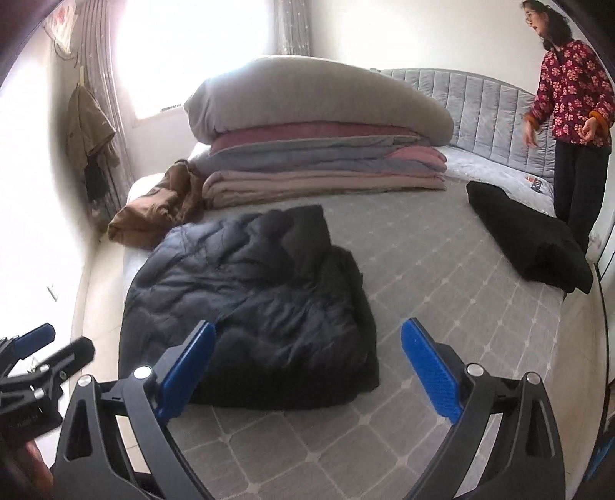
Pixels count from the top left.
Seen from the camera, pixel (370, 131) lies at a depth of 0.748 meters.
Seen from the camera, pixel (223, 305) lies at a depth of 0.201 meters.
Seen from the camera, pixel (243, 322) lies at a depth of 0.188 meters.
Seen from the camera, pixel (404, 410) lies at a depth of 0.200 meters.
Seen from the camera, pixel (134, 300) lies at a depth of 0.213 meters.
